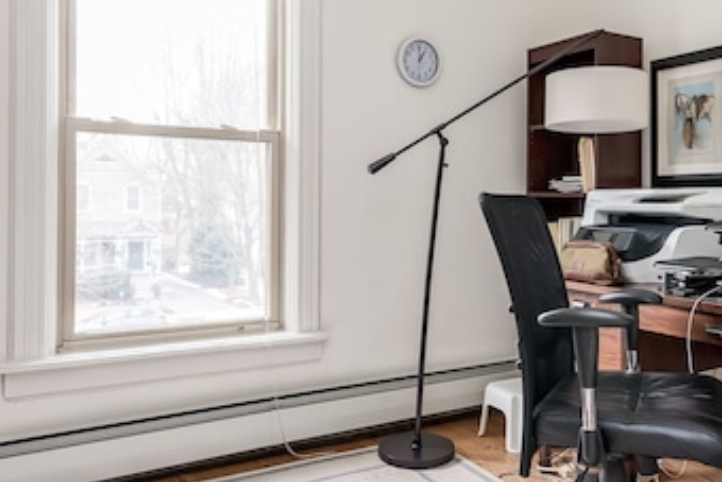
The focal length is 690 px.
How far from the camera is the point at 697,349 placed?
228 centimetres

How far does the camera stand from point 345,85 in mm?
2964

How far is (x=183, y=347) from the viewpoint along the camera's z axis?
8.94ft

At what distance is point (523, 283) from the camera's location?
5.75ft

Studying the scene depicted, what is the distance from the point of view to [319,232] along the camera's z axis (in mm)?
2944

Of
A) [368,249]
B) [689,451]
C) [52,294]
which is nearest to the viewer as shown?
[689,451]

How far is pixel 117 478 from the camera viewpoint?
104 inches

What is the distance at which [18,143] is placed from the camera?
2.46m

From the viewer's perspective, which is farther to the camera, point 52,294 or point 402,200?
point 402,200

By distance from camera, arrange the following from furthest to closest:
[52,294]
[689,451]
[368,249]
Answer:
[368,249] > [52,294] > [689,451]

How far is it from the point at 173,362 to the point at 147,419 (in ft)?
0.72

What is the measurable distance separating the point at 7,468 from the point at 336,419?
1.18 meters

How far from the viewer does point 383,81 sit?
305cm

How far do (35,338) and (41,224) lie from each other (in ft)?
1.28

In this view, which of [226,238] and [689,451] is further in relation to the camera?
[226,238]

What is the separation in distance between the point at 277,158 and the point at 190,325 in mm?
752

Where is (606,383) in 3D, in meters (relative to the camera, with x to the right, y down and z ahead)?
(0.68, 0.40, 1.86)

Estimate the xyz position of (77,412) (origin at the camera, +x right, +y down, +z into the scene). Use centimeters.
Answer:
(-98, 60, 259)

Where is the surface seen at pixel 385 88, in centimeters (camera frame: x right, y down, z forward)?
(12, -68, 306)

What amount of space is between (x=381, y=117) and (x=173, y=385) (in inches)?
54.3

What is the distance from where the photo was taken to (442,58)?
318 cm

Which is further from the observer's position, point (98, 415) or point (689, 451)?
point (98, 415)

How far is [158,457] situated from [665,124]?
2440 millimetres
